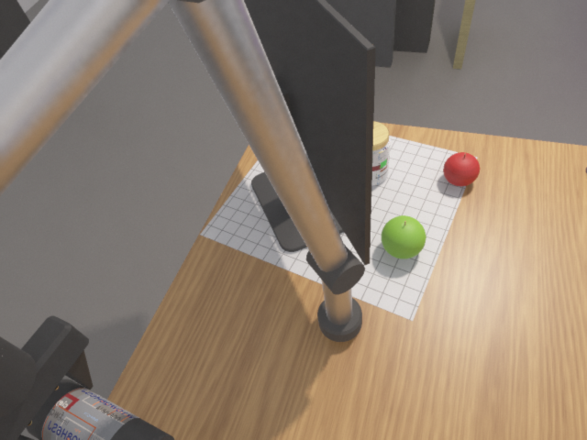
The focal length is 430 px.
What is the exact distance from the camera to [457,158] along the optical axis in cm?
81.8

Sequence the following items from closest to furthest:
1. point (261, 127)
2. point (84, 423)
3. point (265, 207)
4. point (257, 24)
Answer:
point (261, 127) → point (84, 423) → point (257, 24) → point (265, 207)

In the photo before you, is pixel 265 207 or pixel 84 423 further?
pixel 265 207

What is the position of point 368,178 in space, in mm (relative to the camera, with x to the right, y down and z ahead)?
(82, -45, 469)

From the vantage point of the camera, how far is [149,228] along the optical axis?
177.6cm

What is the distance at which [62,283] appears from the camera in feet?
5.44

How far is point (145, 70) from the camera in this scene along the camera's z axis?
2.54 meters

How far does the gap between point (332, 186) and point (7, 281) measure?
163.1 centimetres

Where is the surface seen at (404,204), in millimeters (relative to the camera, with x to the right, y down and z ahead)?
(216, -30, 842)

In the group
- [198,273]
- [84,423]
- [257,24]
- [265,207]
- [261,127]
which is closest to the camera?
[261,127]

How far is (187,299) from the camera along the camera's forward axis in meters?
0.77

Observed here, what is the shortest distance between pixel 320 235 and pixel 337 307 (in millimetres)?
196

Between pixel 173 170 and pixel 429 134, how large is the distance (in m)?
1.33

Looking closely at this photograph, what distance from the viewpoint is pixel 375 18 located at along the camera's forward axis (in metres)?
2.07

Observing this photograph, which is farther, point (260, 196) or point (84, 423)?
point (260, 196)

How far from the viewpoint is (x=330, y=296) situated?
0.60m

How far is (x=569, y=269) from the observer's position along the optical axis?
2.350ft

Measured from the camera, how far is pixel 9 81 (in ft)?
0.72

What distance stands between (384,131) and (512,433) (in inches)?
20.70

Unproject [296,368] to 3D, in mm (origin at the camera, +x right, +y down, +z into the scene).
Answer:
(5, 232, 670)

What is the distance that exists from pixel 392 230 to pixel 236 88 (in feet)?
1.63

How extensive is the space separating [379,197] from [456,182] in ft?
0.48
